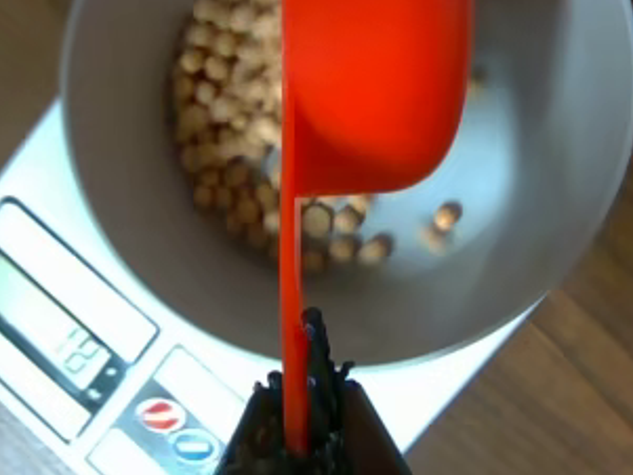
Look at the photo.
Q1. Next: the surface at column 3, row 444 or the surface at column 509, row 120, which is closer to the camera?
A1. The surface at column 509, row 120 is closer to the camera.

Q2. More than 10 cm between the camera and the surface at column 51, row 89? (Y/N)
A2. Y

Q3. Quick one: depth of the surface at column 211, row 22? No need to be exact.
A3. 17 cm or so.

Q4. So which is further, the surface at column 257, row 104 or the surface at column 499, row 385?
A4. the surface at column 499, row 385

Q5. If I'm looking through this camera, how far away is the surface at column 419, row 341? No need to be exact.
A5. The surface at column 419, row 341 sits about 15 cm away.

